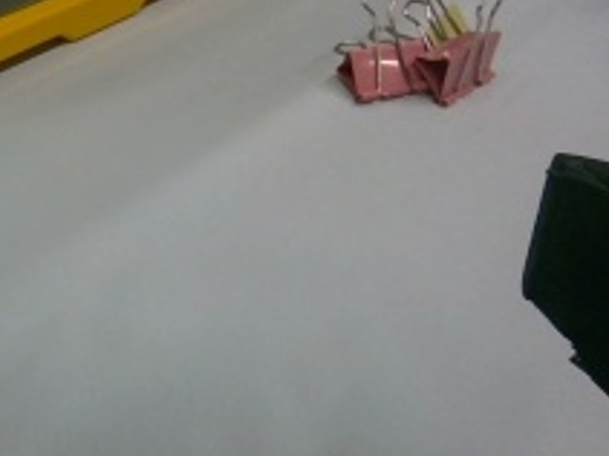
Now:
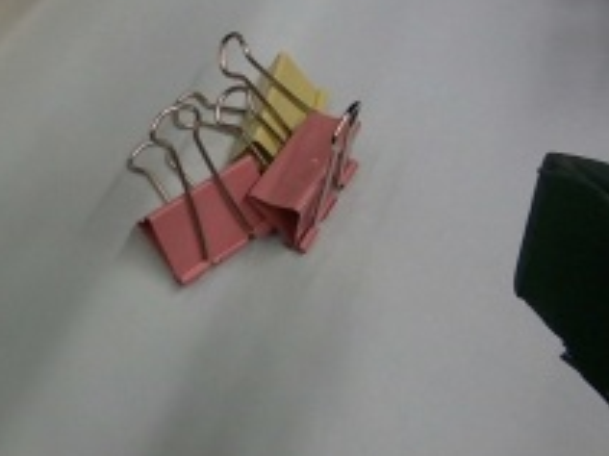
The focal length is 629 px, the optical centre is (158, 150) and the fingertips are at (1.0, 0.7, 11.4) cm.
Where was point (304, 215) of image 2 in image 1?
[453, 66]
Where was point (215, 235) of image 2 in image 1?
[388, 80]
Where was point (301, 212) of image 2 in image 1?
[452, 62]
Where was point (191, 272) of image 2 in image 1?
[369, 93]
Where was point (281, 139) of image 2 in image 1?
[443, 40]
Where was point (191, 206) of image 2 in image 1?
[377, 57]
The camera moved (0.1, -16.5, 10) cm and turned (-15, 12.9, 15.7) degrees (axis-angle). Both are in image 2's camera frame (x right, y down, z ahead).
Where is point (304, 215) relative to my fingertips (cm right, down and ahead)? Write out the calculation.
Match in image 1: (453, 66)
Lens distortion: small
Without the rotation = (453, 66) rotated by (15, -12.9, -15.7) degrees = (257, -159)
Shift in y = -159 - 215 = -374 px
Pixels from centre = -159 - 150 = -309 px
Depth = (focal length · move down - pixels from centre · move ahead) / shift = (629 · (-16.5) - (-309) · 10) / (-374) = (-10378.5 - (-3090)) / (-374) = -7288.5 / (-374) = 19.5 cm
Right of the camera = (x - centre x) · depth / focal length = (304 - 158) · 19.5 / 629 = 4.5 cm
Down from the camera = (y - centre y) · depth / focal length = (215 - 150) · 19.5 / 629 = 2.0 cm
Offset = (right, down, depth) - fingertips = (4.5, 2.0, 19.5) - (1.0, 0.7, 11.4) = (3.5, 1.3, 8.1) cm
Is that point where the fingertips would close? no
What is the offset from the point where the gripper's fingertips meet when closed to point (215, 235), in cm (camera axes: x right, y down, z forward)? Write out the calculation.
Match in image 1: (388, 80)
Lens distortion: small
Without the rotation = (388, 80) rotated by (15, -12.9, -15.7) degrees = (199, -130)
Shift in y = -130 - 235 = -365 px
Pixels from centre = -130 - 150 = -280 px
Depth = (focal length · move down - pixels from centre · move ahead) / shift = (629 · (-16.5) - (-280) · 10) / (-365) = (-10378.5 - (-2800)) / (-365) = -7578.5 / (-365) = 20.8 cm
Right of the camera = (x - centre x) · depth / focal length = (215 - 158) · 20.8 / 629 = 1.9 cm
Down from the camera = (y - centre y) · depth / focal length = (235 - 150) · 20.8 / 629 = 2.8 cm
Offset = (right, down, depth) - fingertips = (1.9, 2.8, 20.8) - (1.0, 0.7, 11.4) = (0.9, 2.1, 9.4) cm
Is that point where the fingertips would close? no
